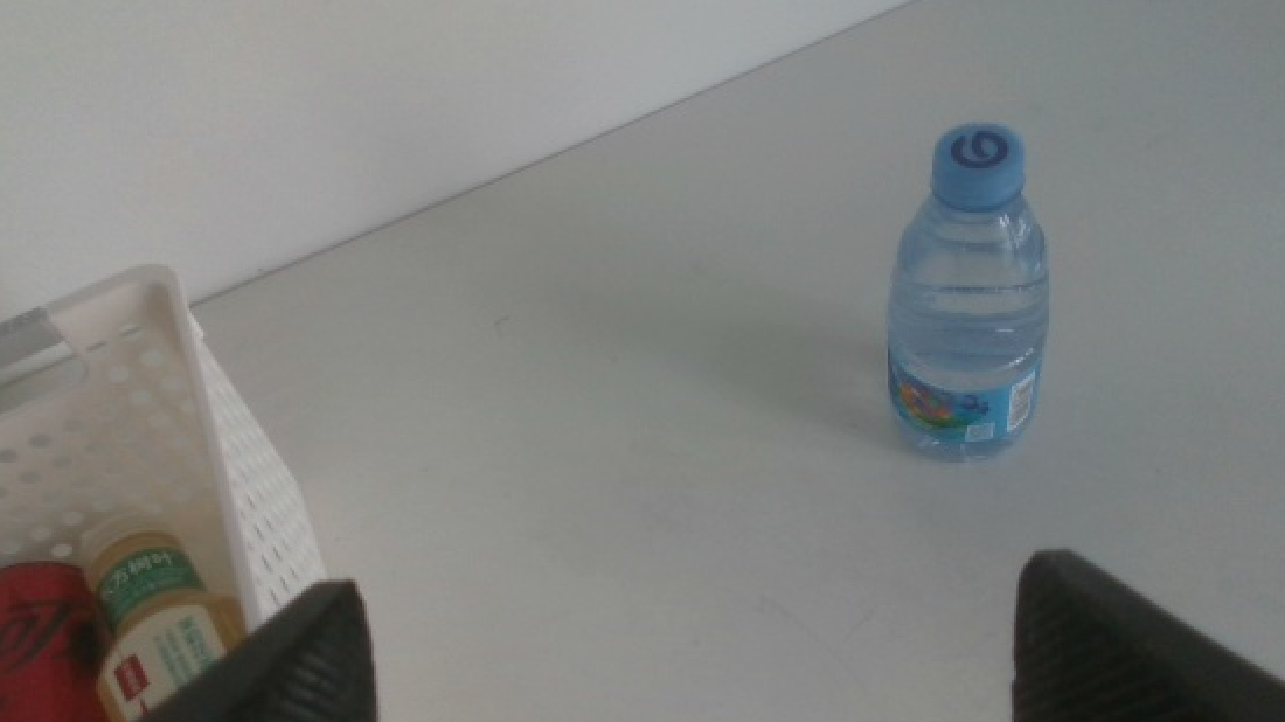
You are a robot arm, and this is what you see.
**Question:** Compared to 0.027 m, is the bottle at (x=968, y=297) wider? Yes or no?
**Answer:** Yes.

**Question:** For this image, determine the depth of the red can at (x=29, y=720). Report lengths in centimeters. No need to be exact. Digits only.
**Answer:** 40

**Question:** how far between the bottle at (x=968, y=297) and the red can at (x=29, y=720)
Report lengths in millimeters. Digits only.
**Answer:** 387

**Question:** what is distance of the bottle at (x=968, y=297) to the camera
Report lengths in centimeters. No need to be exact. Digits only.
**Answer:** 40

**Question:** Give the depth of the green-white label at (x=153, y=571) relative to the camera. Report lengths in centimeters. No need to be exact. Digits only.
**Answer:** 46

